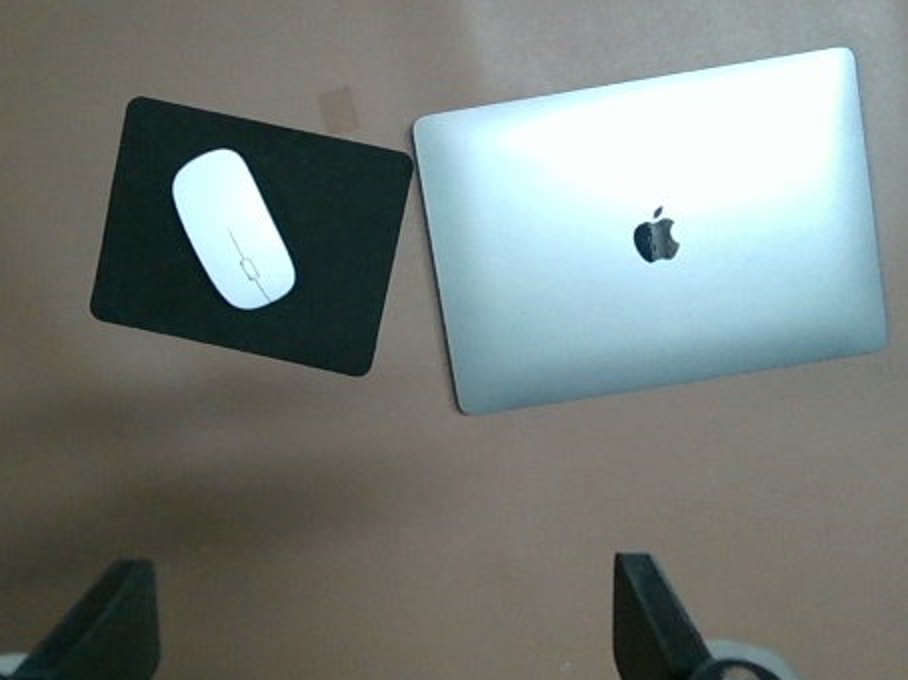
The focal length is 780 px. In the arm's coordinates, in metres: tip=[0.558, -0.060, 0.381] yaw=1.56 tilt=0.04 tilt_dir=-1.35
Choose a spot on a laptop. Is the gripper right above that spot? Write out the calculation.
Laptop: pixel (647, 233)
Going straight down, the gripper lands at: (446, 316)
Offset right in the image ≈ 0.139 m
Offset up in the image ≈ 0.056 m
Image right, in the arm's axes = (cos(yaw), sin(yaw)) = (cos(1.56), sin(1.56)) = (0.011, 1.000)
Image up, in the arm's axes = (-sin(yaw), cos(yaw)) = (-1.000, 0.011)
Move = offset right × image right + offset up × image up = 0.139 × (0.011, 1.000) + 0.056 × (-1.000, 0.011) = (-0.054, 0.140) m
Target = tip + move = (0.558, -0.060) + (-0.054, 0.140) = (0.504, 0.080) m
Length of the move = √((-0.054)² + 0.140²) = 0.150 m
Lined up (within 0.02 m)? 0.150 ≥ 0.02, so no
